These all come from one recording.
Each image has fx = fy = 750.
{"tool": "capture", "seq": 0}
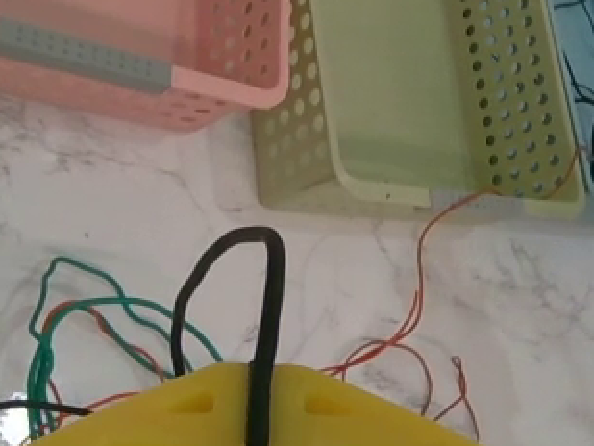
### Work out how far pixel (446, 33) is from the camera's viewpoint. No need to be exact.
Approx. 58 centimeters.

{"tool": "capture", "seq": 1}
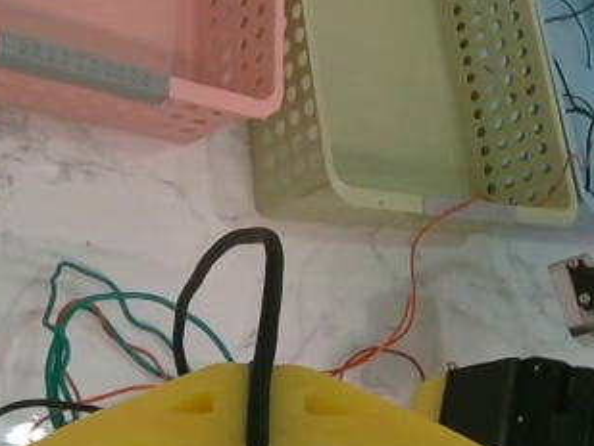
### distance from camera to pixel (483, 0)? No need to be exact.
Approx. 57 centimeters.

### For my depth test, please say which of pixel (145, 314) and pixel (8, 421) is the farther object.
Pixel (145, 314).

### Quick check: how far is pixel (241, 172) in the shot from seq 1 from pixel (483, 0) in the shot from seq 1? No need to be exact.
Approx. 25 centimeters.

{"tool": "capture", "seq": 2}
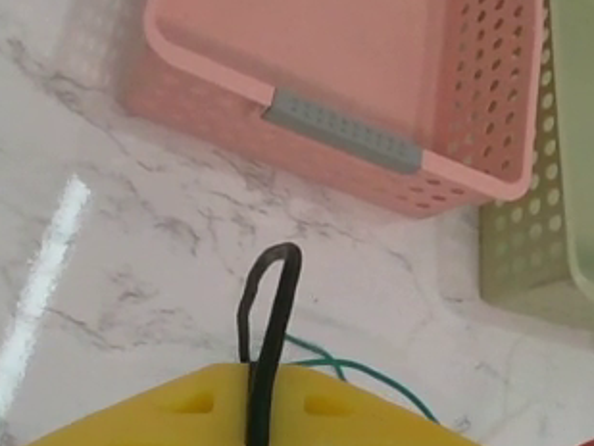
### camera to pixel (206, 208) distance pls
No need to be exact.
Approx. 39 centimeters.

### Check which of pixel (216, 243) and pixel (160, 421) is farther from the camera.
Pixel (216, 243).

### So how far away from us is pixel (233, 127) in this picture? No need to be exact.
Approx. 38 centimeters.

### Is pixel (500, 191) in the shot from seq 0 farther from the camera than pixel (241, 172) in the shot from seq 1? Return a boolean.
True

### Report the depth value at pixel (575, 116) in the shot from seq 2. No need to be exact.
Approx. 54 centimeters.

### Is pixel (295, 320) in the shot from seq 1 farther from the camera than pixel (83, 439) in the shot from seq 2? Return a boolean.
True

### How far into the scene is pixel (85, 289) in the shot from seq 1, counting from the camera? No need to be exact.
Approx. 38 centimeters.

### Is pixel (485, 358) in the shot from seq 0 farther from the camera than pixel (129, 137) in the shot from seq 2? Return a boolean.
True

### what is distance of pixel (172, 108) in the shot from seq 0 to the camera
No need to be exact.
Approx. 38 centimeters.

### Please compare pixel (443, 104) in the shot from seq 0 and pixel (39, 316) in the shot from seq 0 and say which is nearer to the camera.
Pixel (39, 316) in the shot from seq 0.

